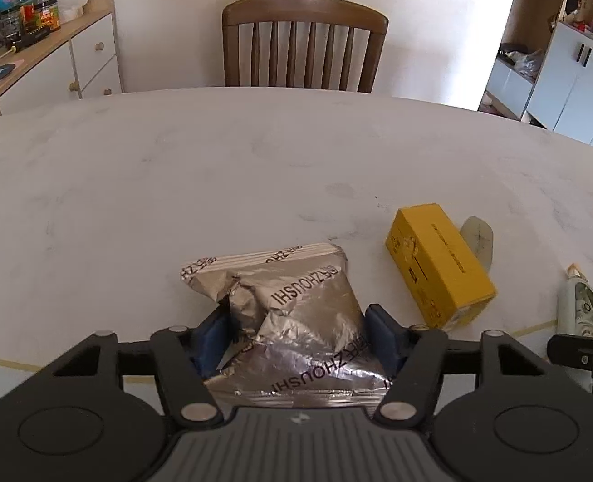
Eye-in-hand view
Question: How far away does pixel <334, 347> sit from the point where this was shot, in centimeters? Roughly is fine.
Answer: 12 centimetres

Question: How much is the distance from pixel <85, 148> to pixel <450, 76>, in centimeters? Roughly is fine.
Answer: 119 centimetres

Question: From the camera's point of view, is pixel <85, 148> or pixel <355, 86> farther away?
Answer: pixel <355, 86>

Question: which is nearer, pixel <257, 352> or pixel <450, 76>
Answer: pixel <257, 352>

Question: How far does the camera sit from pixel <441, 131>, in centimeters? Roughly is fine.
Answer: 33 centimetres

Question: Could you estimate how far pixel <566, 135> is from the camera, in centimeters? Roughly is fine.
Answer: 169 centimetres

